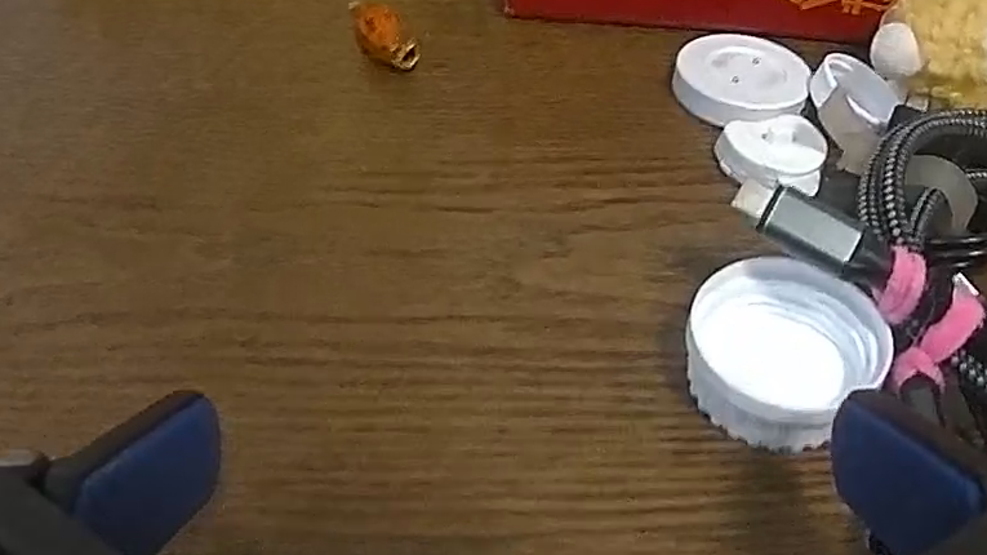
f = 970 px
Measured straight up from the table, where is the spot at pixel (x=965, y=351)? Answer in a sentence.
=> It's 0.020 metres up.
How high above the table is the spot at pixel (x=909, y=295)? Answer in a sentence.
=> It's 0.028 metres up.
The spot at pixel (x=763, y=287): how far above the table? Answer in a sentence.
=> It's 0.017 metres up.
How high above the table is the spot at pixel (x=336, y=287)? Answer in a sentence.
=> Its height is 0.000 metres.
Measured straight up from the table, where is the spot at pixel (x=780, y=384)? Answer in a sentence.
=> It's 0.015 metres up.
